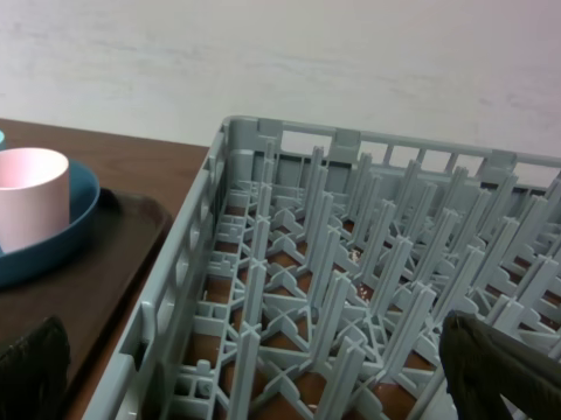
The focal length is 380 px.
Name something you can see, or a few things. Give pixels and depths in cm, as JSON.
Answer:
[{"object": "pegged rack", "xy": [366, 257], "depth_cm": 36.1}]

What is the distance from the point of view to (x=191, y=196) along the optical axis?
0.907 ft

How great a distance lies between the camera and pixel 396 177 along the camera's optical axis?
1.443ft

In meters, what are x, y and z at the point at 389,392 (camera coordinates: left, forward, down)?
(-0.076, 0.272, 0.128)

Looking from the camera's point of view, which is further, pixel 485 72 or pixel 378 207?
pixel 485 72

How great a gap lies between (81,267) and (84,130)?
0.35 metres

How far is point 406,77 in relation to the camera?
0.54 m

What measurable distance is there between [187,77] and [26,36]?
9.78 inches

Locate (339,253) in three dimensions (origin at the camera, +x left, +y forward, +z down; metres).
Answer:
(-0.059, 0.394, 0.045)

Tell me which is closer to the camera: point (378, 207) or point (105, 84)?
point (378, 207)

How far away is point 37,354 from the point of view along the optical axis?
0.255 ft

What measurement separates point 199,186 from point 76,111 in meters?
0.41

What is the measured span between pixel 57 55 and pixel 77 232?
37.4cm

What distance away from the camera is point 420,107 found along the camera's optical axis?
56.4cm

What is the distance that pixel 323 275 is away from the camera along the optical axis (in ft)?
1.02

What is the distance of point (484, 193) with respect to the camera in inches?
15.77

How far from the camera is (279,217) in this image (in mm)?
422

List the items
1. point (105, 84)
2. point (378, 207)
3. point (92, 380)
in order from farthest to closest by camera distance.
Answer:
point (105, 84)
point (378, 207)
point (92, 380)
